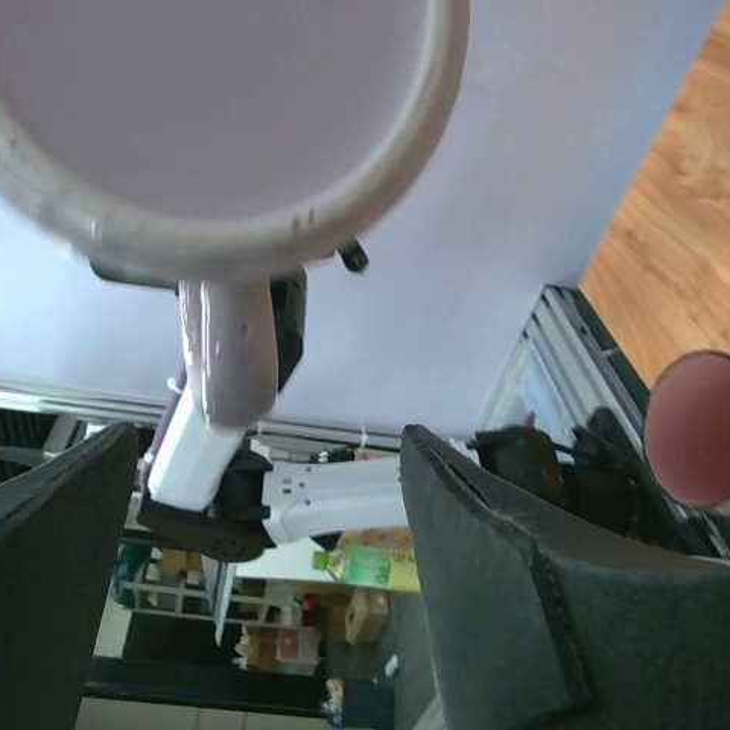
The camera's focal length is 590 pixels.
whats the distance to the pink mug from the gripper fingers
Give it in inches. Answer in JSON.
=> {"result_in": 12.1}
